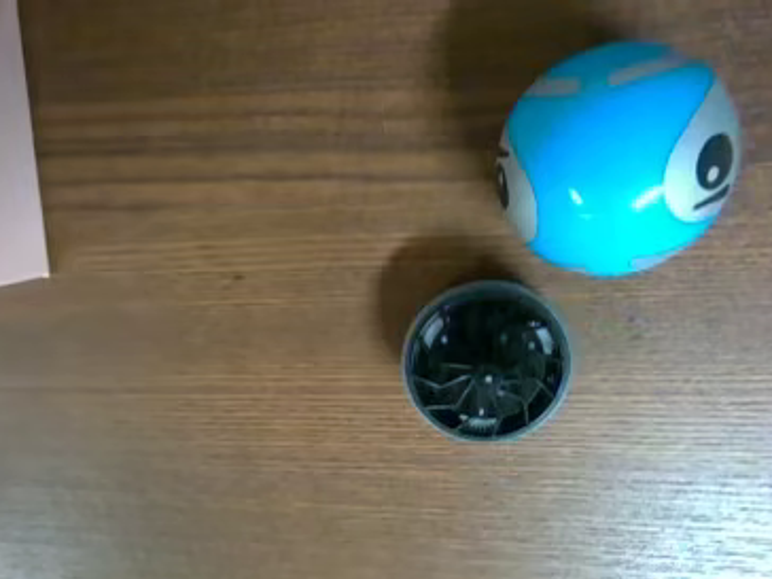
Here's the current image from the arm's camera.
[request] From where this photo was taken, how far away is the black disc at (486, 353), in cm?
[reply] Roughly 21.2 centimetres.
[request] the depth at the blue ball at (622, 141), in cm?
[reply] Roughly 16.3 centimetres.
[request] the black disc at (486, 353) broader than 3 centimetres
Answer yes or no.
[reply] Yes.
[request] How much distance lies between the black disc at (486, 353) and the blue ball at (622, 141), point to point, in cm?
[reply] Roughly 7.2 centimetres.
